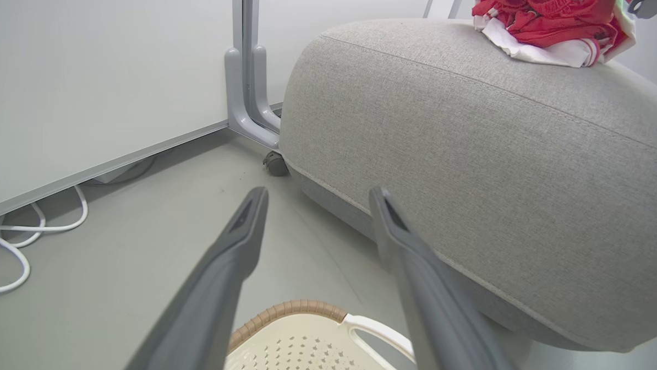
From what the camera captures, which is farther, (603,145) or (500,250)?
(500,250)

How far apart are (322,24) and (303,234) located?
1.991ft

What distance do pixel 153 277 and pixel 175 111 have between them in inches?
12.38

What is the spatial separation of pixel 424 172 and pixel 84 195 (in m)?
0.61

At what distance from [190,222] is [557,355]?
25.17 inches

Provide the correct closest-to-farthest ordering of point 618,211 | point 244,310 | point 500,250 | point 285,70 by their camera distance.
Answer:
point 618,211, point 500,250, point 244,310, point 285,70

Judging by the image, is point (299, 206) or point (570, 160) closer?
point (570, 160)

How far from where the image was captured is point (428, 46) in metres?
0.32

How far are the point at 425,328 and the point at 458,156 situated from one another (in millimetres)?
276

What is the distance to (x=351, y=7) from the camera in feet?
2.71

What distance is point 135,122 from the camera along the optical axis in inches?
18.53

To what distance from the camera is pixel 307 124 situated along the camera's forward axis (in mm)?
413

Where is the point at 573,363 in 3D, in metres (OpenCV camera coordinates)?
(0.370, 0.270, 0.390)

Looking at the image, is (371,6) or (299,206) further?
(371,6)

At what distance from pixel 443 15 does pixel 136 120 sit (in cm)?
140.2

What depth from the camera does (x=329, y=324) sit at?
25.3 centimetres

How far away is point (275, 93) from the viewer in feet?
2.45

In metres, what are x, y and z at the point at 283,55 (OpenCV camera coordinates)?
(-0.119, -0.345, 0.698)

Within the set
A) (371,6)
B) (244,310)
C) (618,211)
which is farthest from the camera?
(371,6)

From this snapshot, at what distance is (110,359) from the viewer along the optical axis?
0.32 meters

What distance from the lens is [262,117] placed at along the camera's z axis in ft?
2.28

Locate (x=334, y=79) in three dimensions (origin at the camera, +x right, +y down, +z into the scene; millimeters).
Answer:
(9, -143, 358)

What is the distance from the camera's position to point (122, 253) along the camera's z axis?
42.4cm
